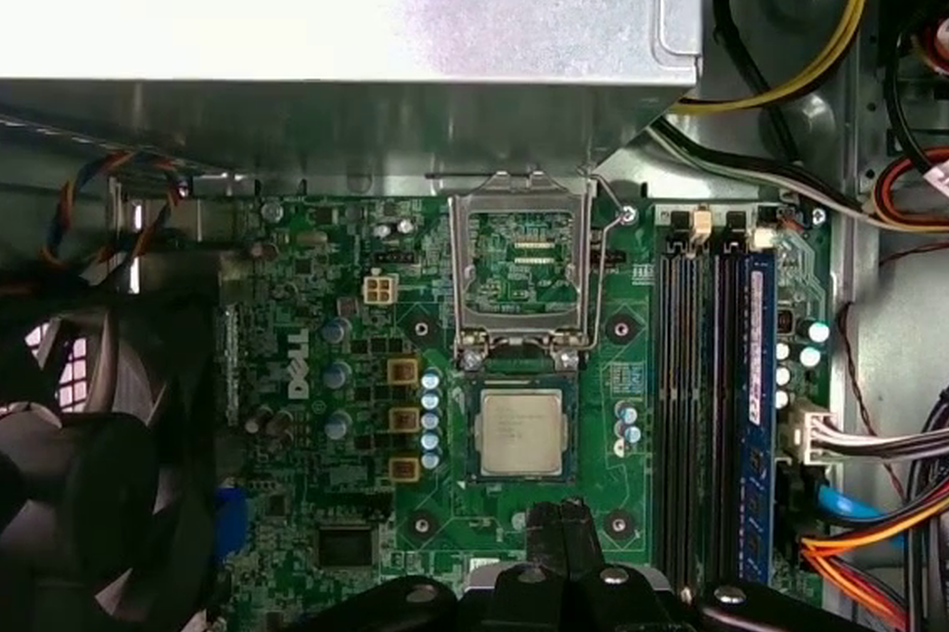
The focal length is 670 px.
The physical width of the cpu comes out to 1.3 in.
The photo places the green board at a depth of 9.9 in.
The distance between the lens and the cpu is 9.8 in.
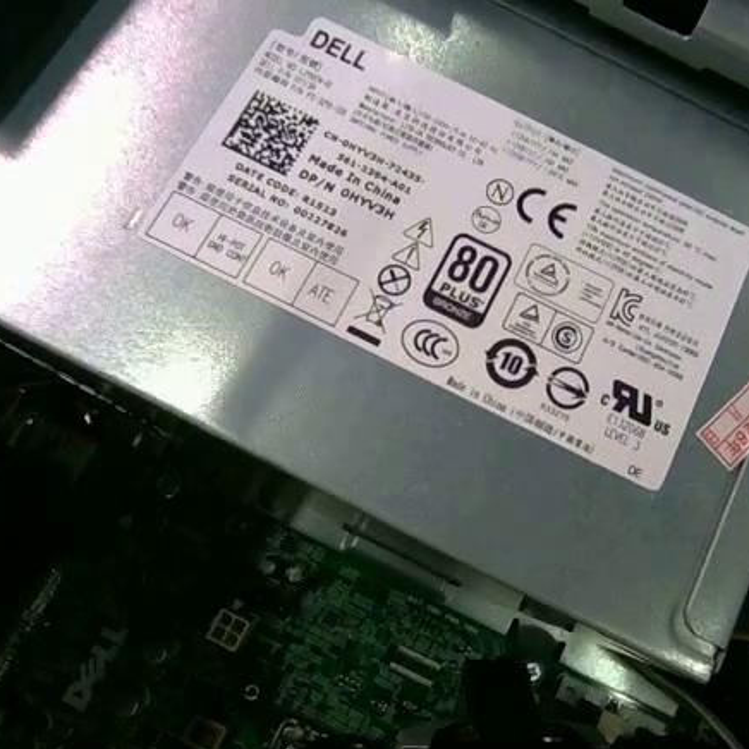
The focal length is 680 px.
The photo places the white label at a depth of 3.7 in.
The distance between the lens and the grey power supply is 3.6 in.
